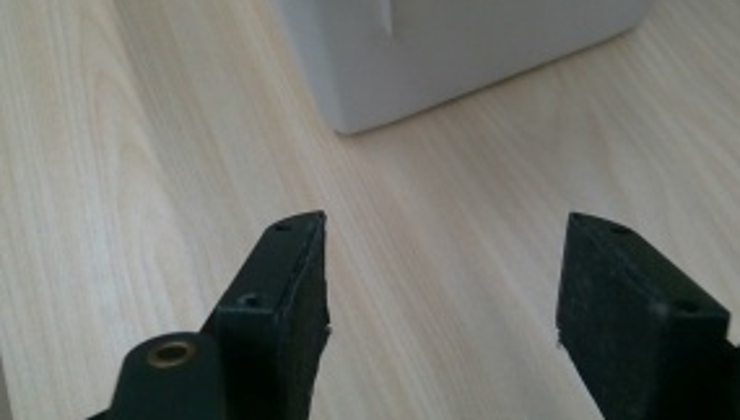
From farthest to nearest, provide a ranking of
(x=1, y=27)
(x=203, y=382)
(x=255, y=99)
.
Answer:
(x=1, y=27)
(x=255, y=99)
(x=203, y=382)

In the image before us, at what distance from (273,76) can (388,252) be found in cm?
10.0

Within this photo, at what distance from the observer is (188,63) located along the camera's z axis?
26.7 cm

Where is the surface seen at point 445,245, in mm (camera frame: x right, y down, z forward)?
(30, 14, 224)

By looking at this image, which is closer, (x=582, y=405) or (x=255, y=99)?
(x=582, y=405)

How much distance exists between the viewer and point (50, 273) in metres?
0.23

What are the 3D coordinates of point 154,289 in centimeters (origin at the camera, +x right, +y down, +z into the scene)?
(-8.6, 3.2, 22.6)

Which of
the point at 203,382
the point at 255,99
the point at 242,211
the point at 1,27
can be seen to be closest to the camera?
the point at 203,382

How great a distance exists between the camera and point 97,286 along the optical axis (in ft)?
0.75

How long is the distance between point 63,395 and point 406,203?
15.0 cm

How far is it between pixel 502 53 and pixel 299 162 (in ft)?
0.31

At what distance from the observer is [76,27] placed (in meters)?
0.28

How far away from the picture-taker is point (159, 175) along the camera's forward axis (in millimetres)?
246

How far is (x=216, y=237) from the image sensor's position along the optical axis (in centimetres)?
23.3

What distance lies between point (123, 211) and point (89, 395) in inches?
2.93

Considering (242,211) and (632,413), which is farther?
(242,211)

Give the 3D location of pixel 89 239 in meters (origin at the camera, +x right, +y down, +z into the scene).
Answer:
(-0.116, 0.012, 0.237)

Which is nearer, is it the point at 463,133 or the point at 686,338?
the point at 686,338

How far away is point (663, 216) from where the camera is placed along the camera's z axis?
8.70 inches

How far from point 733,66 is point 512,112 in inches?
4.02

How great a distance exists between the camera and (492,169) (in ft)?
0.77

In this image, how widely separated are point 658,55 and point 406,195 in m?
0.13

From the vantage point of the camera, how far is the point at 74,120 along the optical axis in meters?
0.26
